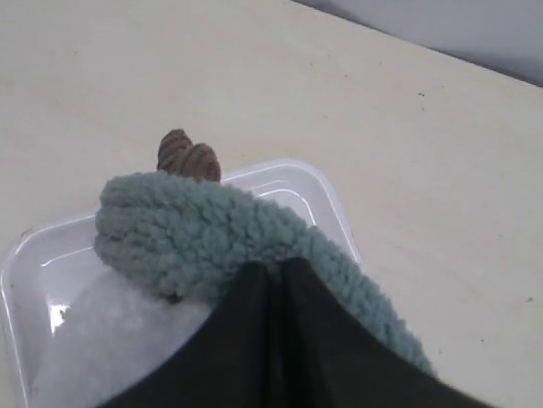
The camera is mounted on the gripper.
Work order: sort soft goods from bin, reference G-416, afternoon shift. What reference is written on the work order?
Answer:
G-416
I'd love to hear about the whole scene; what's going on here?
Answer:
A pale plastic container sits on a light, speckled surface, and a fuzzy blue-green length of fabric is draped over it and past its edge. Something whitish lies inside the container, and a brown, ridged item pokes out behind the fabric. Dark, out-of-focus gripper fingers reach in from the bottom of the view.
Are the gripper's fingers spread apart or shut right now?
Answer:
The gripper looks closed, with its dark fingertips right next to each other.
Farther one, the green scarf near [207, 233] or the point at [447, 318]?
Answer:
point at [447, 318]
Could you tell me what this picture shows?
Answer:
A fluffy blue-green piece of fabric lies across a pale plastic container on a light surface, with a dark, blurry gripper in front.
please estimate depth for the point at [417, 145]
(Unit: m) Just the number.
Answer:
0.344
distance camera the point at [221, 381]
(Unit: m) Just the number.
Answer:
0.068
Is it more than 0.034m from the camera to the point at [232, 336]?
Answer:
yes
